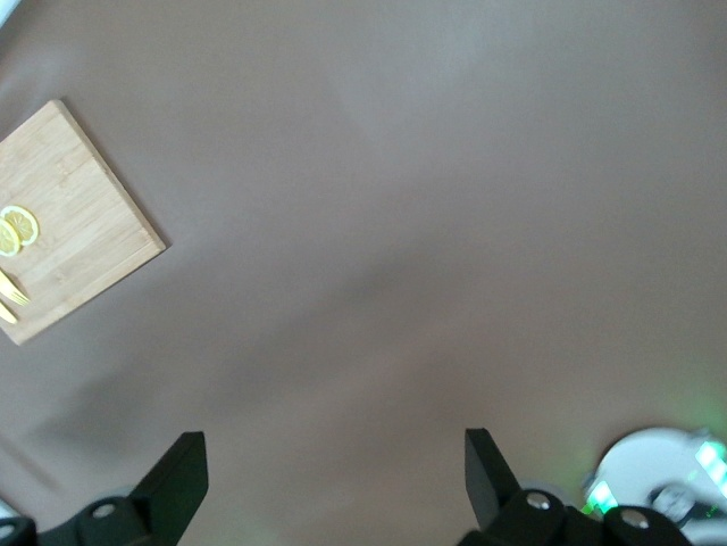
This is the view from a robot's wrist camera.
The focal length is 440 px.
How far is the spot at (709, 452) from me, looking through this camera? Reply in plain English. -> Its depth is about 61.3 cm.
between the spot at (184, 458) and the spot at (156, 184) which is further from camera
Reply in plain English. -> Farther: the spot at (156, 184)
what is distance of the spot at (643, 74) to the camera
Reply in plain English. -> The camera is 49.0 cm from the spot at (643, 74).
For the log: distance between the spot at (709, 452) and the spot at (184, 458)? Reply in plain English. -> Close to 74.7 cm.
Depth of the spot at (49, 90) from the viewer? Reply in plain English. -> Estimated at 58.5 cm.
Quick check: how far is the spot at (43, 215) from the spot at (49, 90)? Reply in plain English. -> 17.4 cm or so.
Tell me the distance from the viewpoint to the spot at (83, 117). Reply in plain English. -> Estimated at 59.2 cm.
